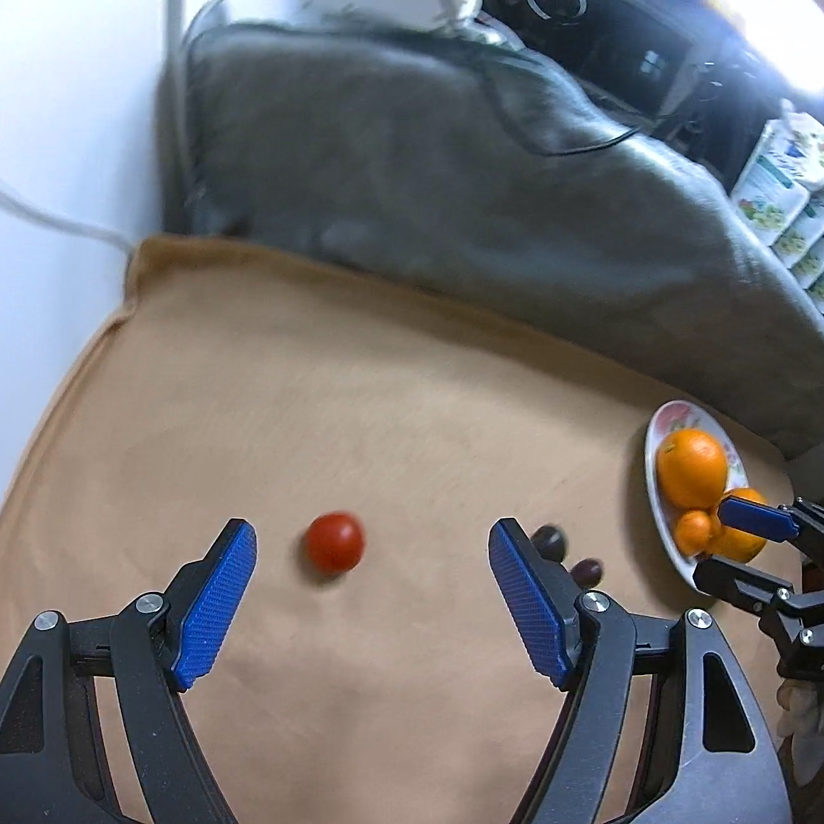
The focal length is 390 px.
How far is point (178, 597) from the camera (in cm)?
7.4
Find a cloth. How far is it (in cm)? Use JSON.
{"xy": [277, 390], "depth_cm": 25.1}
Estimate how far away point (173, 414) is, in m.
0.229
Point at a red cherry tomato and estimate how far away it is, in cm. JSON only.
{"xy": [333, 542], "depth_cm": 19.2}
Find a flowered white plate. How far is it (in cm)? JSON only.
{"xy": [674, 416], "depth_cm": 27.9}
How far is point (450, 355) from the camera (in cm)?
28.9
